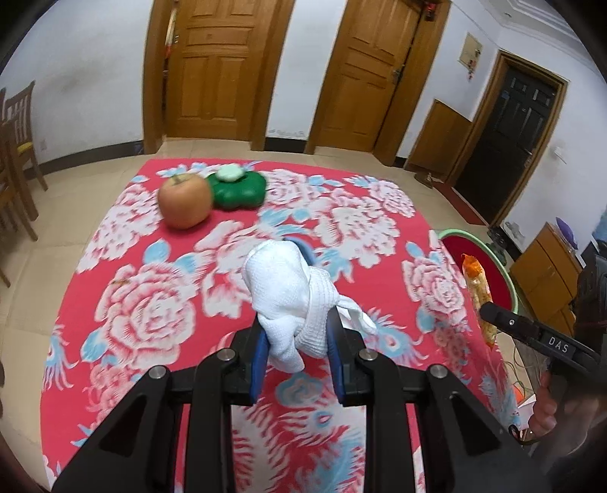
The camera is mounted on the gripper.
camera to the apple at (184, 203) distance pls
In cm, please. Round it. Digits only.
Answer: 23
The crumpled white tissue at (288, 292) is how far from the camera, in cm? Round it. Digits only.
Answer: 10
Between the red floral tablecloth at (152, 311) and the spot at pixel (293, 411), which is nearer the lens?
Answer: spot at pixel (293, 411)
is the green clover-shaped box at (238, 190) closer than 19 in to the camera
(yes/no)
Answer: yes
